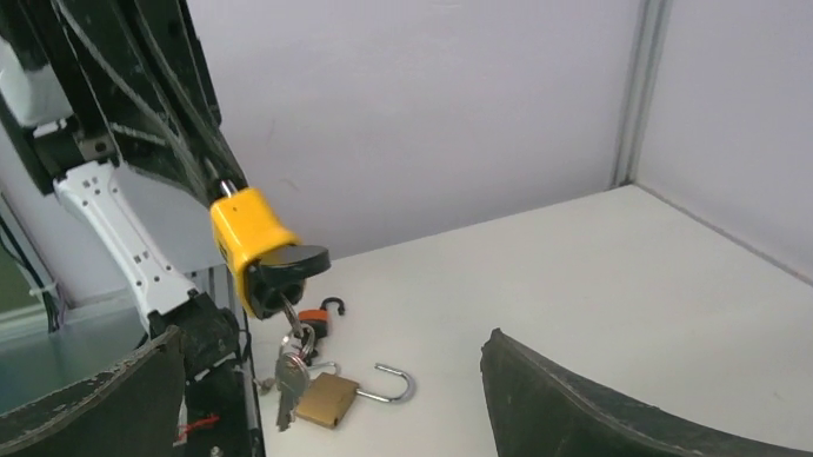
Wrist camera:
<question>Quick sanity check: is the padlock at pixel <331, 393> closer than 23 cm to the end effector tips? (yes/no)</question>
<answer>No</answer>
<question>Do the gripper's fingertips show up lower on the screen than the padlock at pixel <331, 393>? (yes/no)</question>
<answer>No</answer>
